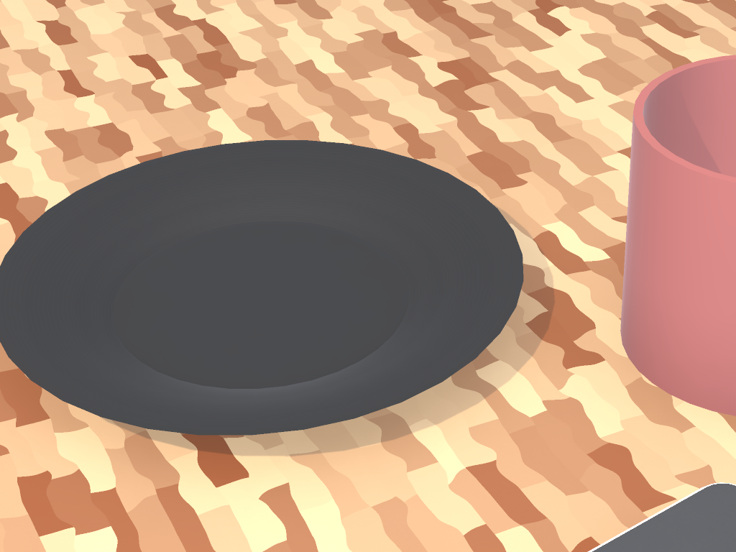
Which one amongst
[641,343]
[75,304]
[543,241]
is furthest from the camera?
[543,241]

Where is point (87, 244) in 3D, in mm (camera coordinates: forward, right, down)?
(596, -103, -12)

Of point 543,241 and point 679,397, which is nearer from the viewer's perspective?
point 679,397

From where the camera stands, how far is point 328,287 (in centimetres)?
57.9

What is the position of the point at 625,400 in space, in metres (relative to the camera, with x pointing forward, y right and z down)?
(0.525, 0.084, 0.040)

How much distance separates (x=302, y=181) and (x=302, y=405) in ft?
0.468

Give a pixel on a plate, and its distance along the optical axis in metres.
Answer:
(258, 287), 0.581 metres

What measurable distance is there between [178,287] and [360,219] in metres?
0.076

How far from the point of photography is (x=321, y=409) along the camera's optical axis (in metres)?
0.504

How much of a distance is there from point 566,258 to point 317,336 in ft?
0.340

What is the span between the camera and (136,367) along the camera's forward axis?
54.0 centimetres

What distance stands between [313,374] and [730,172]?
0.162 m

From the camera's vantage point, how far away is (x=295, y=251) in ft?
1.970

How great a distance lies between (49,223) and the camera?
0.600m

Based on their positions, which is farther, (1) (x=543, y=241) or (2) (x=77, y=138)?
(2) (x=77, y=138)

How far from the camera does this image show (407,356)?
0.531m

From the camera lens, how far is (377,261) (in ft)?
1.944

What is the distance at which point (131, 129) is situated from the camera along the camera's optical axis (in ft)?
2.278
